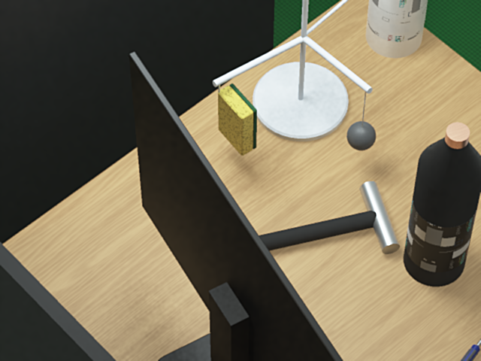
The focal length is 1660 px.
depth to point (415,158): 246 cm
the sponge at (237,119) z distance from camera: 233 cm
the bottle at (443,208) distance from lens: 217 cm
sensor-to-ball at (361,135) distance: 237 cm
